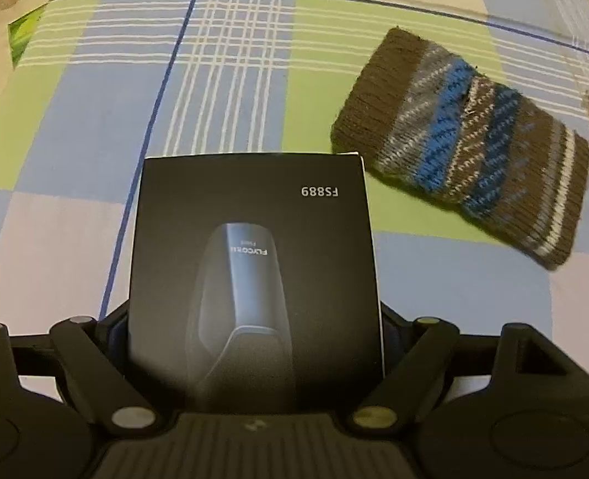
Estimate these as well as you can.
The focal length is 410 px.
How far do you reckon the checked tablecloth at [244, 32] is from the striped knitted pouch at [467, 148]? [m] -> 0.152
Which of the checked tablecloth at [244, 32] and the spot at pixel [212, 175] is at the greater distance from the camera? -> checked tablecloth at [244, 32]
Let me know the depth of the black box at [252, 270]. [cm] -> 12.0
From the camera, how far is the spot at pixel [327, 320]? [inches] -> 4.7
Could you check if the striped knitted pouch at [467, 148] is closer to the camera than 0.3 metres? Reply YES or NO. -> YES
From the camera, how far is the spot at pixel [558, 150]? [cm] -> 18.9
